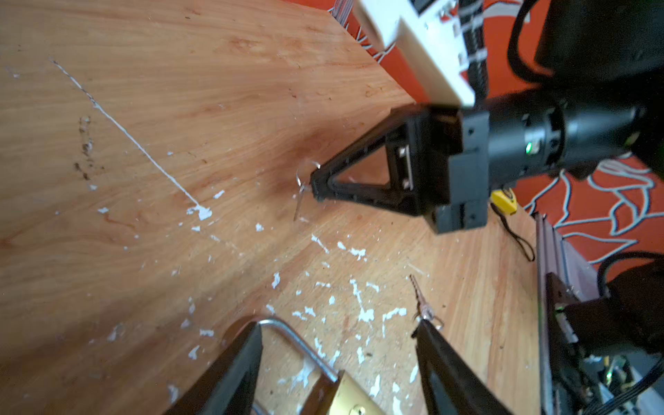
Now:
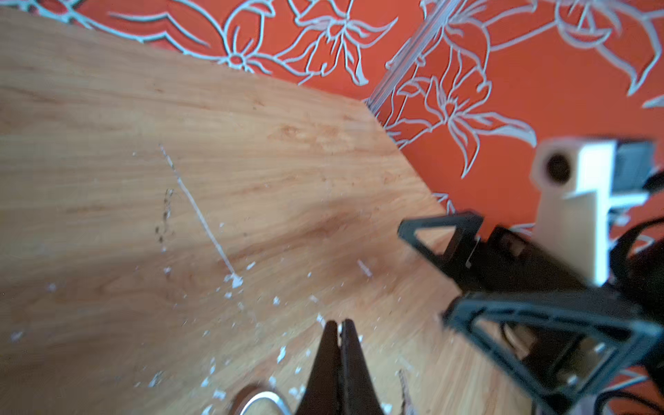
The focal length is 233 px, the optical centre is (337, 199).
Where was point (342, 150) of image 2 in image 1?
[311, 63]
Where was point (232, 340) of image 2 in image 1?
[211, 274]
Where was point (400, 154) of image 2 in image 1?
[379, 66]
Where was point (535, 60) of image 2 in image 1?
out of view
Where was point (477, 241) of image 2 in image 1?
moved
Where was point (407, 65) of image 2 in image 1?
out of view
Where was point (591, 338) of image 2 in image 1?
moved
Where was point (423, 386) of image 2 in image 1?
[435, 285]
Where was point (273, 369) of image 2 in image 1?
[268, 296]
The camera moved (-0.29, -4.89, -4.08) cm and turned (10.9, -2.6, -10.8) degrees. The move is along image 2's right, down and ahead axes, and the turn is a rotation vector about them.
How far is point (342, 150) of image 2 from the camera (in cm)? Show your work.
In image 1: (311, 63)
Lens distortion: small, but non-square pixels can throw off triangulation
Depth by eye ~ 49.1 cm
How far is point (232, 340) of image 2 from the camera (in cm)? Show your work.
In image 1: (211, 274)
Lens distortion: small, but non-square pixels can throw off triangulation
Depth by eye ~ 19.9 cm
